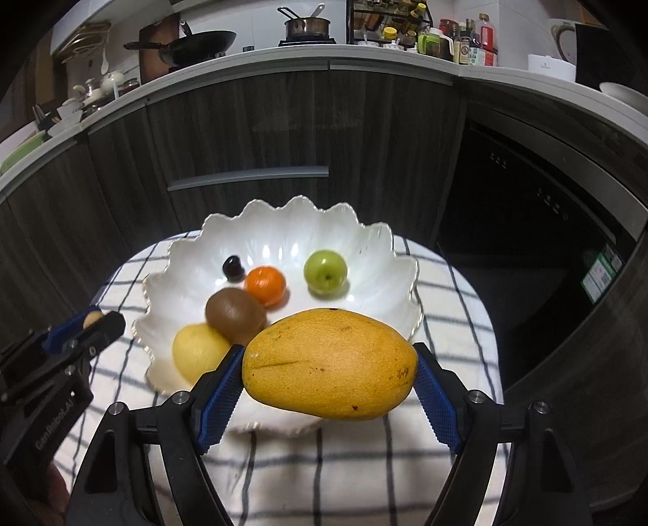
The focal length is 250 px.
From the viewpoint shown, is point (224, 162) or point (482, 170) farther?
point (224, 162)

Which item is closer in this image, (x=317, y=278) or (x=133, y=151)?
(x=317, y=278)

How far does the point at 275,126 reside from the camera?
2.030 ft

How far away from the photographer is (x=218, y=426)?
73mm

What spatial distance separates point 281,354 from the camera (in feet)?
0.308

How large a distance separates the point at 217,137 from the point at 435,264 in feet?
2.338

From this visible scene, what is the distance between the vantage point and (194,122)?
579 millimetres

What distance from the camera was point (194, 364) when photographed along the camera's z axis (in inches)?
6.77

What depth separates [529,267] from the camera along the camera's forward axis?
34.03 inches

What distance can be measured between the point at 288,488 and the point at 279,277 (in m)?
0.210

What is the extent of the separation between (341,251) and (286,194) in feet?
1.809

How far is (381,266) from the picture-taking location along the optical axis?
27.2cm

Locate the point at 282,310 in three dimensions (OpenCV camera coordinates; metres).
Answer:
(-0.051, 0.035, 0.275)

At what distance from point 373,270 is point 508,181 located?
1.415 feet

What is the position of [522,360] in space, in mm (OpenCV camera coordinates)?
(422, 176, 397)

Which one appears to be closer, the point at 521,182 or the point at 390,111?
the point at 521,182

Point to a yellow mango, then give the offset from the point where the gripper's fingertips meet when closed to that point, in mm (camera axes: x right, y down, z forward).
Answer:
(330, 364), offset (0, -5, -40)

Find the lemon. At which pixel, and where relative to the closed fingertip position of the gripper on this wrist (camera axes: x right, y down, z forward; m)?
(199, 356), offset (-0.104, 0.026, 0.046)

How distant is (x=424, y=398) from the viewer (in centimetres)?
9.1
